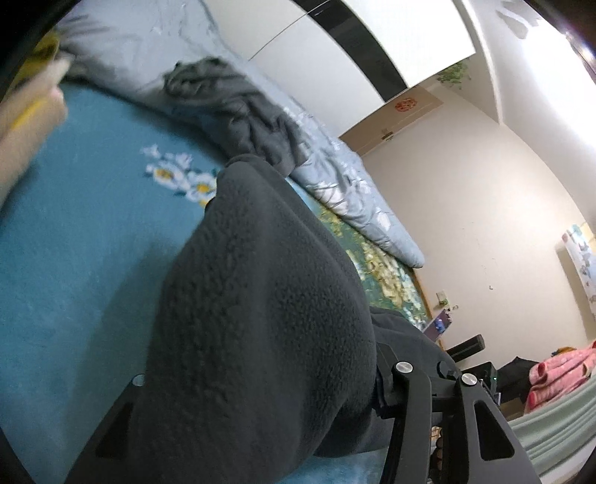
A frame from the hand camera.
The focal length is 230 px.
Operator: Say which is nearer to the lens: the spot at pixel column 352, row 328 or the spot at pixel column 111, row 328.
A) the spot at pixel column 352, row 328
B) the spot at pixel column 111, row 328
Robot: A
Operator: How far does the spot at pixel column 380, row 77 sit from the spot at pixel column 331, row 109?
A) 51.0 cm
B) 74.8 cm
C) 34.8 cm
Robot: A
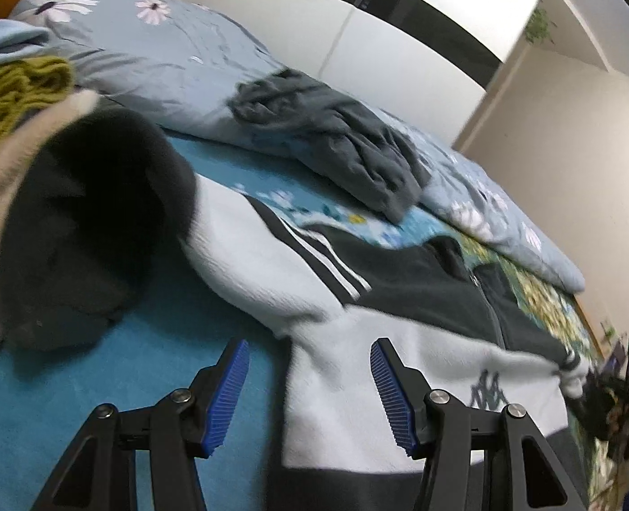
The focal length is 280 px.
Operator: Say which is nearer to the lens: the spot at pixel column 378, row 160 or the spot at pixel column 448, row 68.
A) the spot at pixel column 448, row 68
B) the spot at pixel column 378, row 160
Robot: B
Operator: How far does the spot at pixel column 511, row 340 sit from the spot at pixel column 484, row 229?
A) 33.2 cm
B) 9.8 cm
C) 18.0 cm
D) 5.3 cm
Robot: A
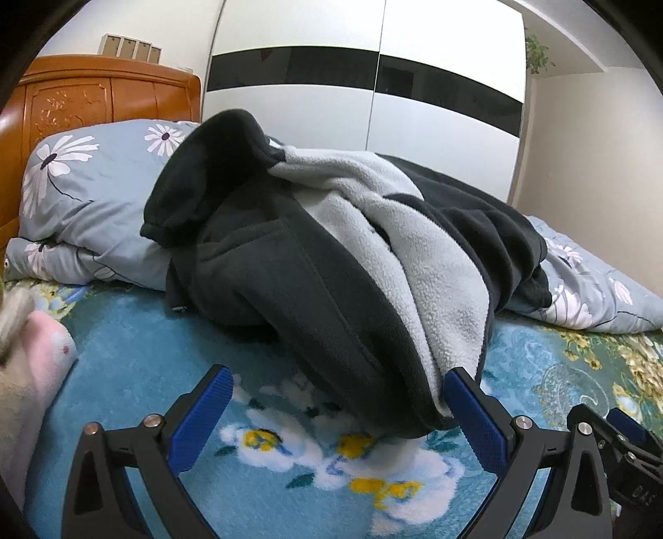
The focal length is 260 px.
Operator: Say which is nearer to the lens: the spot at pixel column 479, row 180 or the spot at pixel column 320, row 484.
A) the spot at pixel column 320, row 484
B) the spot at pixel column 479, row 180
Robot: A
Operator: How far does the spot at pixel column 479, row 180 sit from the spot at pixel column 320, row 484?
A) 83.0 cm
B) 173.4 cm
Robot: B
